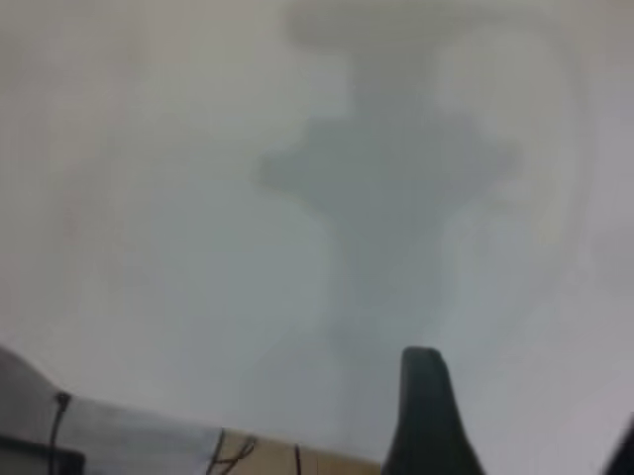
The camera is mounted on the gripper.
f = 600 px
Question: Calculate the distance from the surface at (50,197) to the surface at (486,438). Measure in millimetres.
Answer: 344

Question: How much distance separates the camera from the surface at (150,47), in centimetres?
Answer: 34.6

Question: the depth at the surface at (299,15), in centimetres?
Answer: 34.6

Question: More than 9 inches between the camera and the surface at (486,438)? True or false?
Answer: True.

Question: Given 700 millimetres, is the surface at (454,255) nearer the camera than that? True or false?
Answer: True.

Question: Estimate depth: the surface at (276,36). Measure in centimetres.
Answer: 34.8

